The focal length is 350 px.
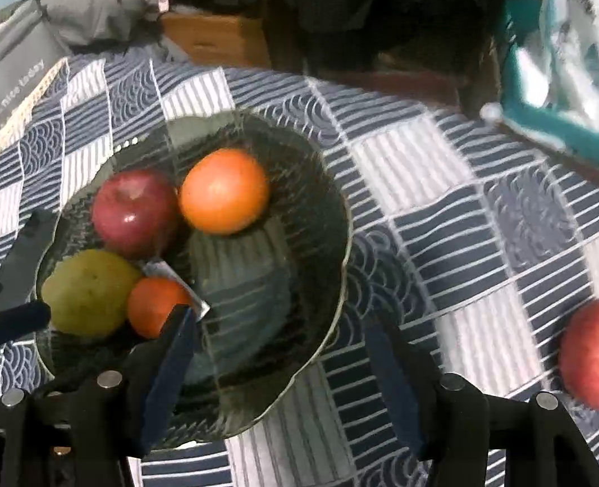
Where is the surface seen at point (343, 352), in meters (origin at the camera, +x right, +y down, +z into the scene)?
(0.026, 0.063, 0.193)

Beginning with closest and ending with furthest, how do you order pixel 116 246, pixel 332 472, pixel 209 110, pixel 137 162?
pixel 332 472, pixel 116 246, pixel 137 162, pixel 209 110

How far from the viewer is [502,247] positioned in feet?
0.698

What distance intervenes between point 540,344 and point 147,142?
1.159 feet

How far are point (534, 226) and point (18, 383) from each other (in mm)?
441

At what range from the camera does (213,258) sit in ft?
0.842

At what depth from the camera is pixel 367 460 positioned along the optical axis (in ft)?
0.546

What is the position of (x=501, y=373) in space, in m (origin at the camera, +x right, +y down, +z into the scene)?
(0.133, 0.086, 0.188)

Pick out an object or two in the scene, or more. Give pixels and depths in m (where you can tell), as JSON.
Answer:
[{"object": "red apple", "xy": [133, 212], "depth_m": 0.220}, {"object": "dark glass bowl", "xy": [321, 313]}, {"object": "green pear", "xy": [88, 291], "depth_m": 0.196}, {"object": "small orange fruit", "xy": [156, 307], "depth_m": 0.201}]

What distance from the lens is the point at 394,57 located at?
2.144 feet

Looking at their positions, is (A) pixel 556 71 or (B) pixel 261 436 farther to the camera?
(A) pixel 556 71

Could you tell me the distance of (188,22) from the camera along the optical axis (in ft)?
2.252

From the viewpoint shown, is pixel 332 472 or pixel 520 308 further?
pixel 520 308

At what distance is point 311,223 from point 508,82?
31.1 centimetres

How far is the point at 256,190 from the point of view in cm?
22.1

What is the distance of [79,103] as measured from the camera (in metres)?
0.350

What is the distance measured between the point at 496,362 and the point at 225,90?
321mm

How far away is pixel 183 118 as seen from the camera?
0.917 feet
